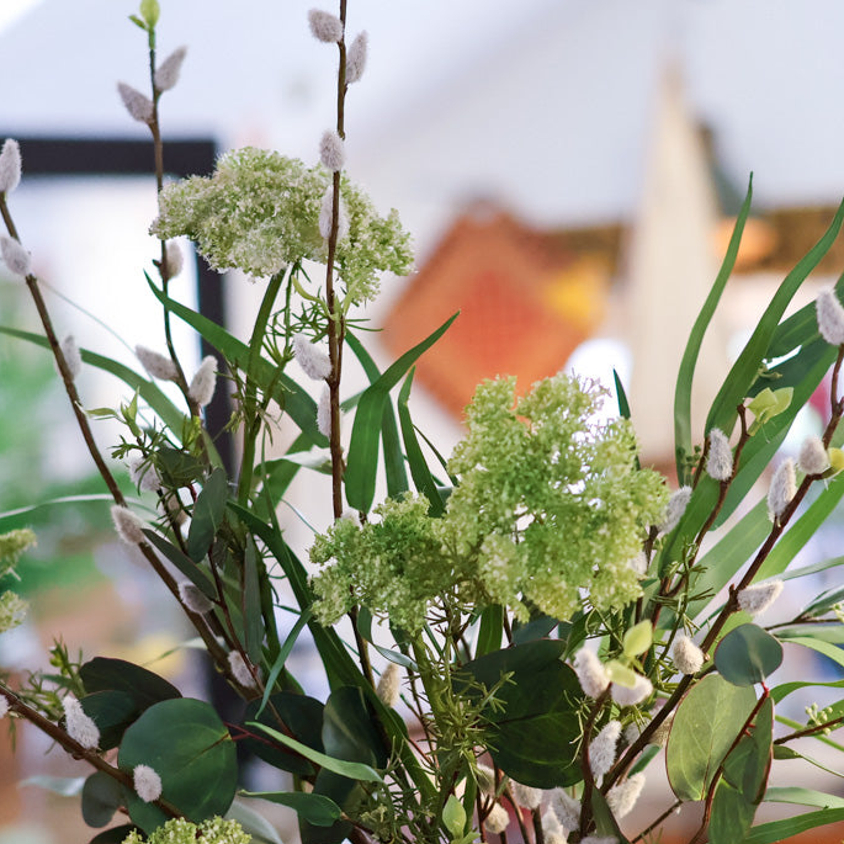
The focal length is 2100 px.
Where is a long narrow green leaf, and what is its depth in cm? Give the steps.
Location: (696, 344)
Edges: (679, 479), (749, 176)
Apparent span = √((749 − 679)² + (479 − 176)²) = 311 px
True span ≈ 14.1 cm
Distance from the camera = focal length × true span / apparent span = 2100 × 14.1 / 311 = 95.2 cm
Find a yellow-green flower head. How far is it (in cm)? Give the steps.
Location: (508, 515)
Edges: (316, 595), (636, 462)
Apparent span = √((636 − 316)² + (595 − 462)²) = 347 px
True span ≈ 13.6 cm
Distance from the camera = focal length × true span / apparent span = 2100 × 13.6 / 347 = 82.3 cm
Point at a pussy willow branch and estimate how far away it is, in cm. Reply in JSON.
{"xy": [69, 377], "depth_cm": 94.0}
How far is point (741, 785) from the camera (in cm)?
88.9
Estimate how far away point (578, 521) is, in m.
0.812
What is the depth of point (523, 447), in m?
0.822
